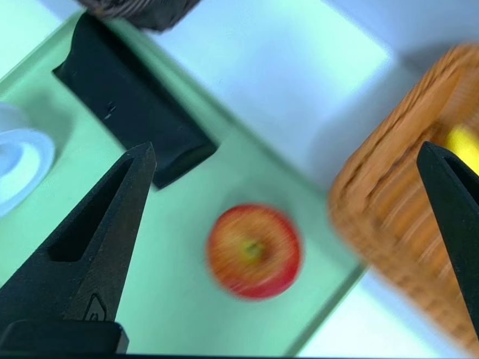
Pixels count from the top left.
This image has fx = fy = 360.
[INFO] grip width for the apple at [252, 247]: 7.0 centimeters
